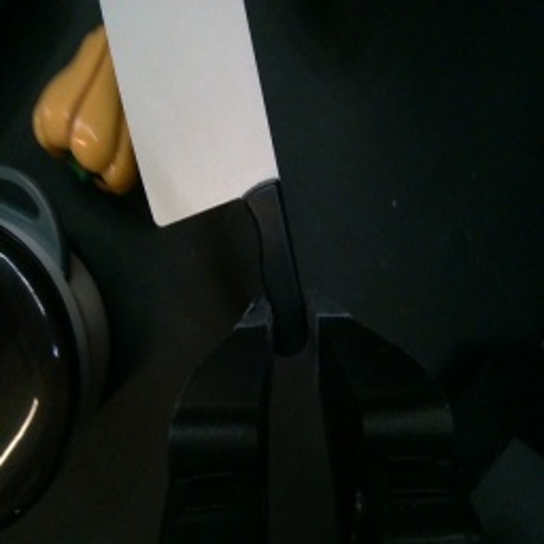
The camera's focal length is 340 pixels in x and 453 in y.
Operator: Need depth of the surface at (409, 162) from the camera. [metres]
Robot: 0.237m
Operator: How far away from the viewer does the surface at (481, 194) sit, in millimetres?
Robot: 240mm
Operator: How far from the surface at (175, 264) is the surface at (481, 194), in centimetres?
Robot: 22.1cm
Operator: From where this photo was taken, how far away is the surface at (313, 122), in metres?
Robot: 0.233m
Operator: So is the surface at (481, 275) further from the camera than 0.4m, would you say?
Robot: No
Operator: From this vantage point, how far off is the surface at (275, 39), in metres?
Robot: 0.232m
